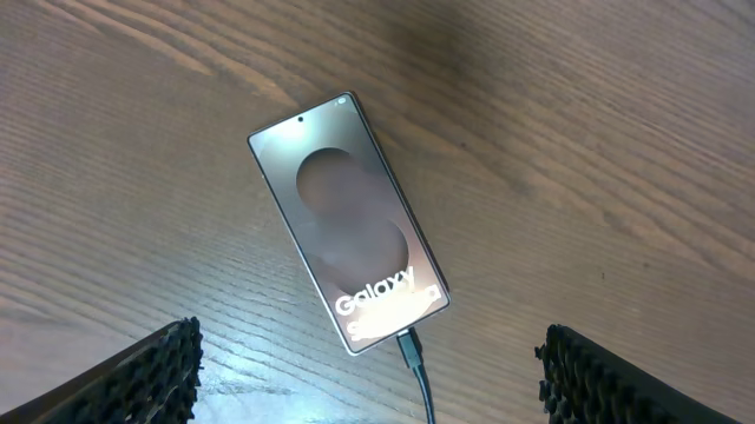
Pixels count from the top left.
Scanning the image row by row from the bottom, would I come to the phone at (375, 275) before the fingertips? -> No.
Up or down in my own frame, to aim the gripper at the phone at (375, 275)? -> The gripper should go down.
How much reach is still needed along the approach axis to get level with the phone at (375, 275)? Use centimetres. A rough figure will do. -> 14 cm from the fingertips.
